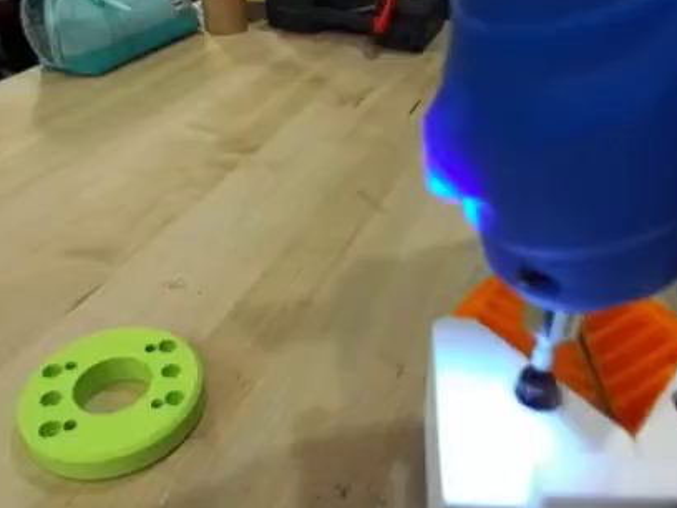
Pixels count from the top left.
From the screw seen at (x=538, y=387) to the spot at (x=52, y=381) it is 32.0 centimeters.
The spot at (x=40, y=98) and the spot at (x=623, y=314) are 67.9 centimeters apart.
Of the two, the screw seen at (x=538, y=387) and the spot at (x=584, y=107), the farther is the screw seen at (x=538, y=387).
The z-distance from the camera to the spot at (x=40, y=98) is 66.6 centimeters.
